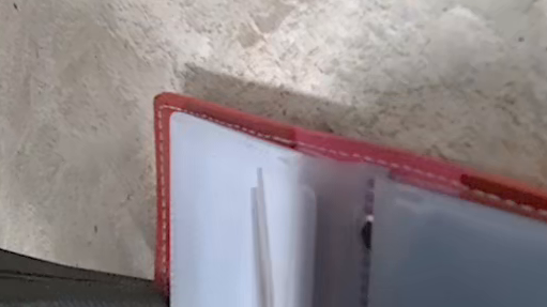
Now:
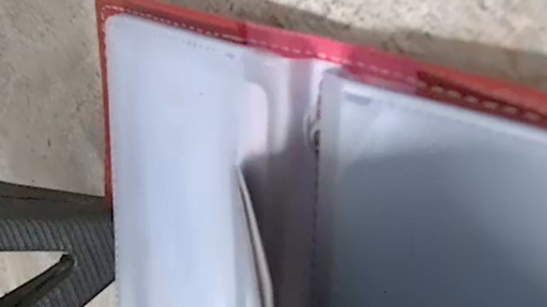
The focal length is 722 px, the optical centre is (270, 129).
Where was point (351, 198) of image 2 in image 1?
[399, 288]
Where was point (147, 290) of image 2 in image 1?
out of view
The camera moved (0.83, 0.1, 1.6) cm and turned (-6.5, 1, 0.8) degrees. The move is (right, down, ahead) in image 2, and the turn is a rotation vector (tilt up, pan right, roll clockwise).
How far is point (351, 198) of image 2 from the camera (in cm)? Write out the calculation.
Same point in image 1: (399, 288)
Lens distortion: small, but non-square pixels can throw off triangulation
Depth by eye ≈ 12.0 cm
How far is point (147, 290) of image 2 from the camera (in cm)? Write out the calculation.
Same point in image 1: out of view, so can't triangulate
Depth by eye ≈ 17.6 cm
